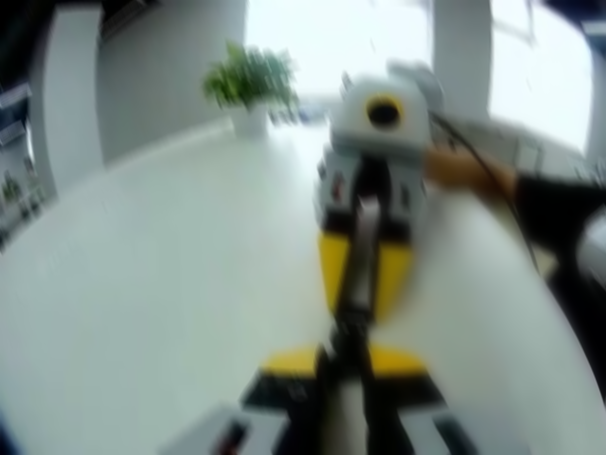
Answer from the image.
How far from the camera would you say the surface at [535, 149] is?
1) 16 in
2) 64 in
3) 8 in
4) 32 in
2
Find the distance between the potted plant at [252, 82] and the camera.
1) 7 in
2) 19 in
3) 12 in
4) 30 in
4
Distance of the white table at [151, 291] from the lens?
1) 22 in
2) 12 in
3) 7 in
3
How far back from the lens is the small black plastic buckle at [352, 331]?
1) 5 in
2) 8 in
1
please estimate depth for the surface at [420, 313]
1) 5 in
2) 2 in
1
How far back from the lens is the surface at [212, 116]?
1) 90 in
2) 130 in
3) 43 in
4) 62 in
1
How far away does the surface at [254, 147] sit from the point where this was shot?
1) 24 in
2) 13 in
1
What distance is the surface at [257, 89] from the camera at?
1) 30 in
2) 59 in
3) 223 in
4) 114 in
1
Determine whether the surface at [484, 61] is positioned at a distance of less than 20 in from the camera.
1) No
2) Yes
1
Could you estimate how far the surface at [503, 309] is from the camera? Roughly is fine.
5 in.
